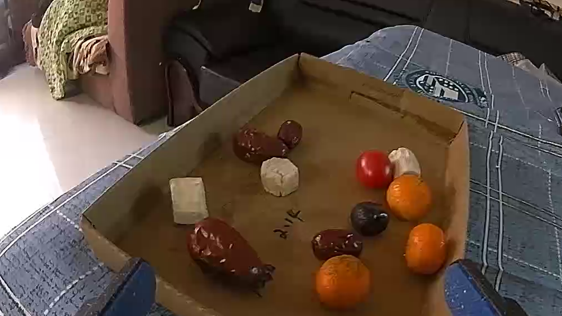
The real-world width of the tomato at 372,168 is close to 2.9 centimetres.
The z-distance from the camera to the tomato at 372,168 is 26.2 centimetres.
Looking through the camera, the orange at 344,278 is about 17.6 centimetres away.
